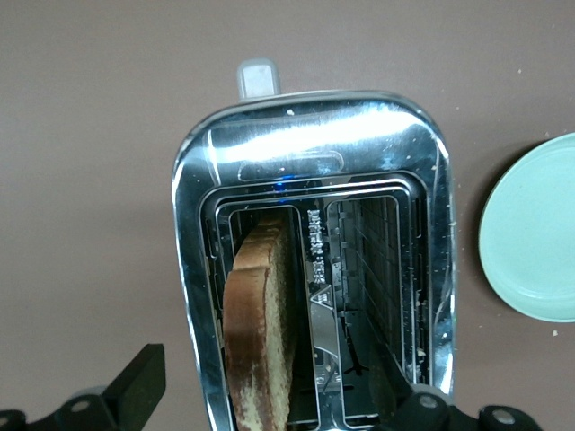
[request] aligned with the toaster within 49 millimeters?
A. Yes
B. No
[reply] B. No
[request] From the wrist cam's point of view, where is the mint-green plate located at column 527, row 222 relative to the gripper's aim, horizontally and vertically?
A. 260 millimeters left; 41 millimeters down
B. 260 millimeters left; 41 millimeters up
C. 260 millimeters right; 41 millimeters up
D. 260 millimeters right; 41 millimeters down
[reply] C. 260 millimeters right; 41 millimeters up
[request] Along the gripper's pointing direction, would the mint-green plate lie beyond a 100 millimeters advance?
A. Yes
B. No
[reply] A. Yes
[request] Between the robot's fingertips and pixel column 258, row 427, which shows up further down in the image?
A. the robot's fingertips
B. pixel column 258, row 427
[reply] B. pixel column 258, row 427
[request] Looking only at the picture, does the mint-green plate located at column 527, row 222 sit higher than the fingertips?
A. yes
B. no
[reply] A. yes
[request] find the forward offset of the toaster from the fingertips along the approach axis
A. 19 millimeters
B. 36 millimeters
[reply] A. 19 millimeters
